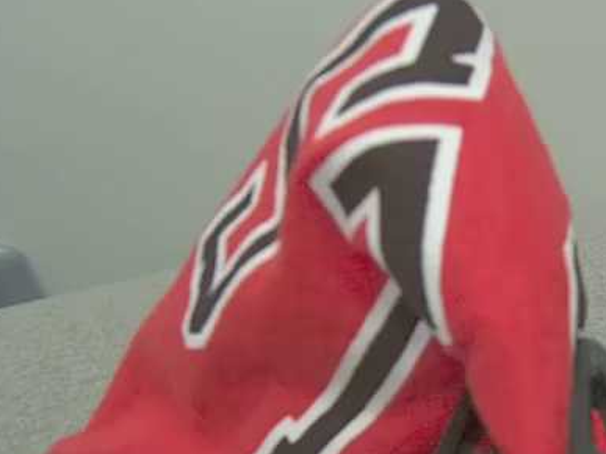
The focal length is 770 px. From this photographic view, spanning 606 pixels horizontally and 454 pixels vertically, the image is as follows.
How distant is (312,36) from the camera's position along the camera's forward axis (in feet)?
2.133

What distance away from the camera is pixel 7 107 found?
64.9cm

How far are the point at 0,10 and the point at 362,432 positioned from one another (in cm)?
57.1

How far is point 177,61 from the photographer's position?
649 millimetres

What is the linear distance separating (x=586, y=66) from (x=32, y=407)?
56.2cm

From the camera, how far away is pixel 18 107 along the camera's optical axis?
0.649 meters

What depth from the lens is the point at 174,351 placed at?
5.35 inches

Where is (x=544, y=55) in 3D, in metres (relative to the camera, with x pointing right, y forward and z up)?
(0.215, 0.688, 0.158)

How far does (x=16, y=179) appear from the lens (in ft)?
2.226

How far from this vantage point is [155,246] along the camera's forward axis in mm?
731

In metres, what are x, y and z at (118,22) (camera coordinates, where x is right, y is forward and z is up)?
(-0.128, 0.627, 0.146)

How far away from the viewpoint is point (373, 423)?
0.111m

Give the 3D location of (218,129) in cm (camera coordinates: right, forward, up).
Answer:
(-6.5, 68.1, 7.9)

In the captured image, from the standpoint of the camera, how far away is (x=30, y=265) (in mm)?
721
